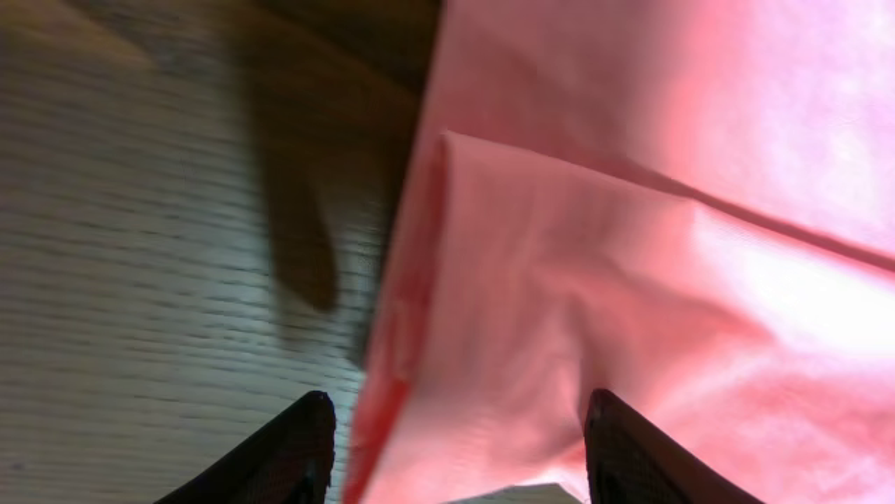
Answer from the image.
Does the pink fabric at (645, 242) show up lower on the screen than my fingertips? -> no
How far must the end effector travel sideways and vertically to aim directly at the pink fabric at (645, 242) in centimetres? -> right: 5.0, up: 2.3
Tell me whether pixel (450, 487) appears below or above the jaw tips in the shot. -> below
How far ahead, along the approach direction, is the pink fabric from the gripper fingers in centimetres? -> 3.5
